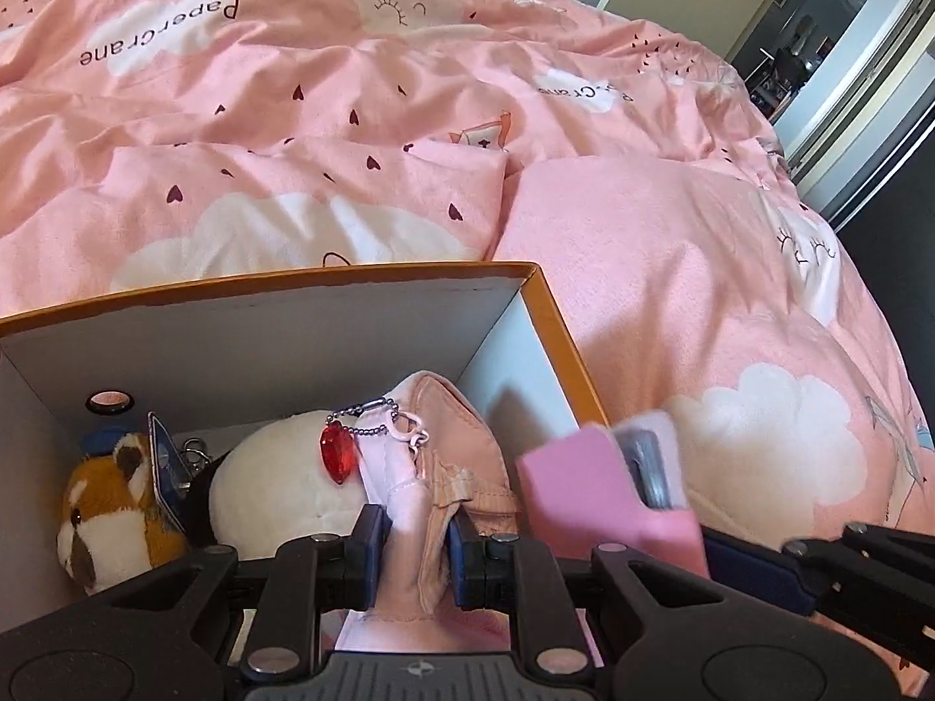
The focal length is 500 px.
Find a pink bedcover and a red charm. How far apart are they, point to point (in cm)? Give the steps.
Pink bedcover: pixel (97, 125), depth ≈ 28.1 cm
Red charm: pixel (335, 443), depth ≈ 16.3 cm
Offset in the image plane ≈ 32.3 cm
Depth offset = 28.1 - 16.3 = 11.8 cm
Total distance = √(offset in the image plane² + depth offset²) = √(32.3² + 11.8²) = 34.4 cm
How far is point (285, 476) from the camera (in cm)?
17.6
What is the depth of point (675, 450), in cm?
12.7
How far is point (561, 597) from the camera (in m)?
0.077
